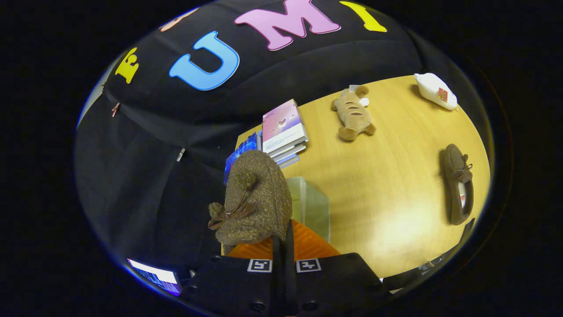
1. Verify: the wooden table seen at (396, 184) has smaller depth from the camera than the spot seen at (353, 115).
Yes
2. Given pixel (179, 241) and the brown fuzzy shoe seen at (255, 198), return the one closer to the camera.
Should be the brown fuzzy shoe seen at (255, 198).
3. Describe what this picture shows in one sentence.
A fisheye view shows a gripper with a brown fuzzy shoe at its fingers, near a wooden table holding books, another brown shoe, a tan item and a white item, with colorful letters on a black cloth behind.
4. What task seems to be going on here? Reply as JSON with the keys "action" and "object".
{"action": "picking up or moving", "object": "brown shoe"}
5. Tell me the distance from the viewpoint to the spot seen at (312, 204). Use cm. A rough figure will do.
Maybe 27 centimeters.
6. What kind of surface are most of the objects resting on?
A light wooden table
